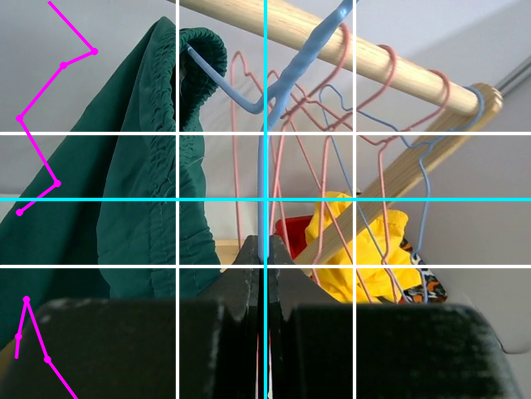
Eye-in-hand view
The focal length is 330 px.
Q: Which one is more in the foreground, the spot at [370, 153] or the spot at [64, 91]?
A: the spot at [64, 91]
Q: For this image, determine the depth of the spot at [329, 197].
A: 76.6 cm
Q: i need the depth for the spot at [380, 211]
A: 51.4 cm
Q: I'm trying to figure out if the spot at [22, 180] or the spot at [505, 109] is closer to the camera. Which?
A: the spot at [22, 180]
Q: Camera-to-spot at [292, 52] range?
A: 53.8 cm
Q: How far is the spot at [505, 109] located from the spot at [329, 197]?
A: 51.3 cm
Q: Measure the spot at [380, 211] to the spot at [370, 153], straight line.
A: 43.0 cm
